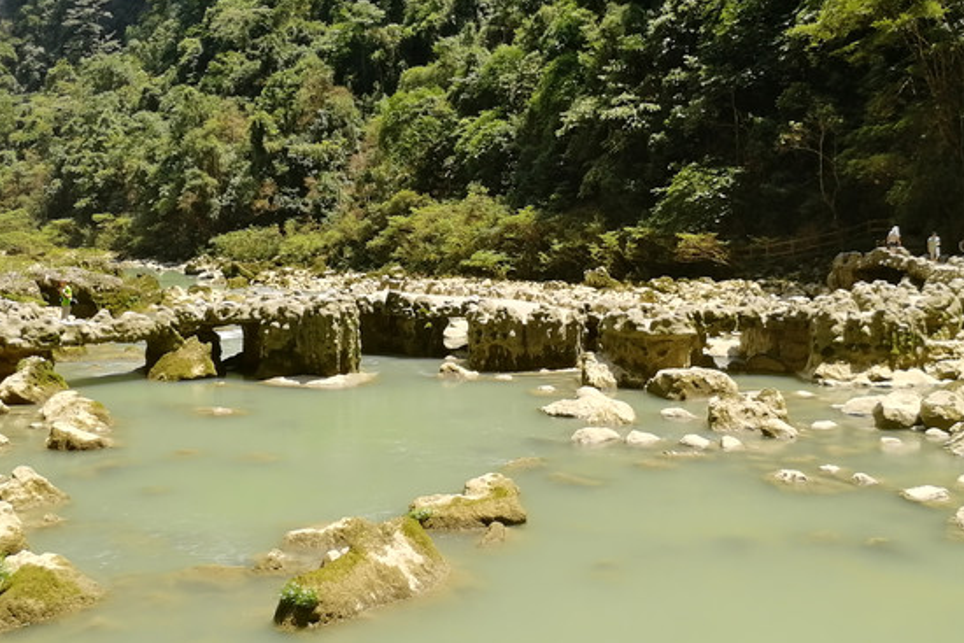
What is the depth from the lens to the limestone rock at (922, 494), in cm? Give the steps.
Edge pixels: (900, 494), (950, 494)
True span parallel to the image plane ≈ 38.7 cm
Span in the image = 950 − 900 = 50 px
Focal length ≈ 830 px
Depth = focal length × true span ÷ span in the image = 830 × 38.7 ÷ 50 = 642.4 cm
